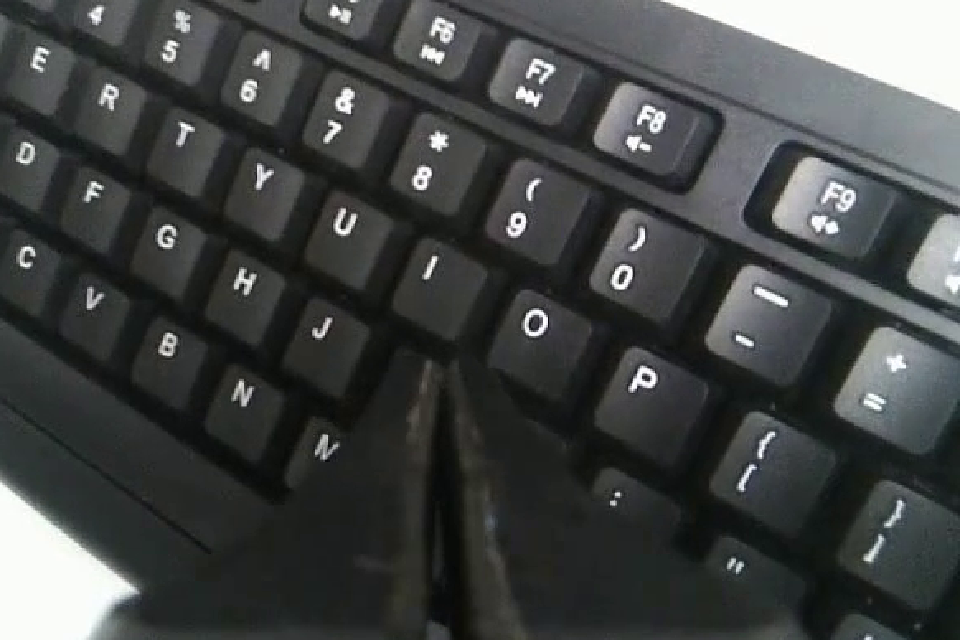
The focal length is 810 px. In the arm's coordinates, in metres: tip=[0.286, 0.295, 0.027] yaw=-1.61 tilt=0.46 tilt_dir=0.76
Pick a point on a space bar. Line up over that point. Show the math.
Space bar: pixel (126, 446)
Where the gripper would land: (475, 425)
Error right in the picture ≈ -0.073 m
Error up in the picture ≈ -0.013 m
Picture right, in the arm's axes = (cos(yaw), sin(yaw)) = (cos(-1.61), sin(-1.61)) = (-0.039, -0.999)
Picture up, in the arm's axes = (-sin(yaw), cos(yaw)) = (0.999, -0.039)
Move = error right * picture right + error up * picture up = -0.073 * (-0.039, -0.999) + (-0.013) * (0.999, -0.039) = (-0.010, 0.073) m
Target = tip + move = (0.286, 0.295) + (-0.010, 0.073) = (0.276, 0.368) m
Length of the move = sqrt((-0.010)^2 + 0.073^2) = 0.074 m
Already lined up (within 0.02 m)? 0.074 >= 0.02, so no
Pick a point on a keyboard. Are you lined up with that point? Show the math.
Keyboard: pixel (246, 144)
Where the gripper would land: (475, 425)
Error right in the picture ≈ -0.047 m
Error up in the picture ≈ 0.048 m
Picture right, in the arm's axes = (cos(yaw), sin(yaw)) = (cos(-1.61), sin(-1.61)) = (-0.039, -0.999)
Picture up, in the arm's axes = (-sin(yaw), cos(yaw)) = (0.999, -0.039)
Move = error right * picture right + error up * picture up = -0.047 * (-0.039, -0.999) + 0.048 * (0.999, -0.039) = (0.050, 0.045) m
Target = tip + move = (0.286, 0.295) + (0.050, 0.045) = (0.336, 0.340) m
Length of the move = sqrt(0.050^2 + 0.045^2) = 0.067 m
Lined up (within 0.02 m)? 0.067 >= 0.02, so no
